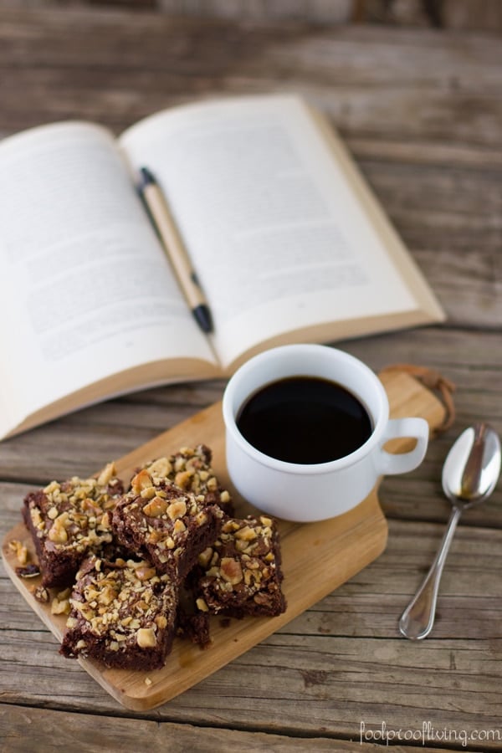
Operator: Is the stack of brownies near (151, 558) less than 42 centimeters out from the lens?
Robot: No.
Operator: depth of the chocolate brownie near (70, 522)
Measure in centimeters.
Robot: The chocolate brownie near (70, 522) sits about 62.8 centimeters away.
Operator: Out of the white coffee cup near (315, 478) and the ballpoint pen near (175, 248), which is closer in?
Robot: The white coffee cup is nearer.
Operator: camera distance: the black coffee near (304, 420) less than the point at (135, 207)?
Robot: Yes.
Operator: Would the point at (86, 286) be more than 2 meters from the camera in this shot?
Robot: No.
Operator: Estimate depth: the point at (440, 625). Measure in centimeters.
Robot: Looks like 65.4 centimeters.
